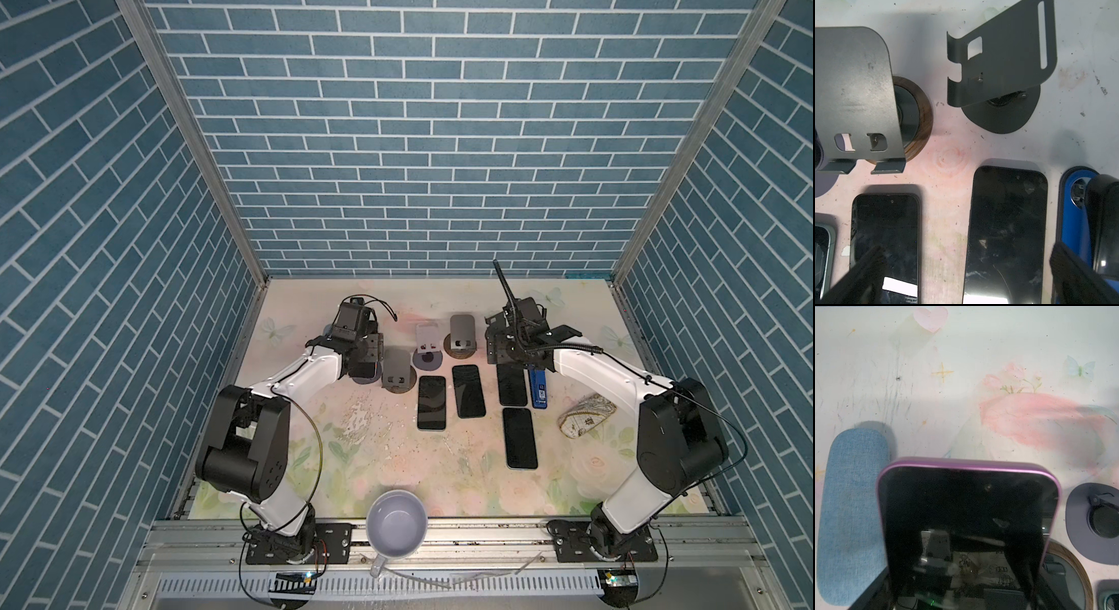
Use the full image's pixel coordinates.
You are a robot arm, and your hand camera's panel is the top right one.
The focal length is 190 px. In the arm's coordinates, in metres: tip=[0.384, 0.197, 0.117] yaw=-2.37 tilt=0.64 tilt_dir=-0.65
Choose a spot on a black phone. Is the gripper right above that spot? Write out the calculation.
Black phone: at (1007, 231)
Where the gripper would land: (974, 215)
Gap right in the image ≈ 0.031 m
Gap up in the image ≈ -0.012 m
Image right, in the arm's axes = (cos(yaw), sin(yaw)) = (cos(-2.37), sin(-2.37)) = (-0.717, -0.697)
Image up, in the arm's axes = (-sin(yaw), cos(yaw)) = (0.697, -0.717)
Move = gap right × image right + gap up × image up = 0.031 × (-0.717, -0.697) + (-0.012) × (0.697, -0.717) = (-0.031, -0.013) m
New position = tip + move = (0.384, 0.197) + (-0.031, -0.013) = (0.353, 0.184) m
Distance to move = √((-0.031)² + (-0.013)²) = 0.034 m
Lined up (within 0.02 m)? 0.034 ≥ 0.02, so no
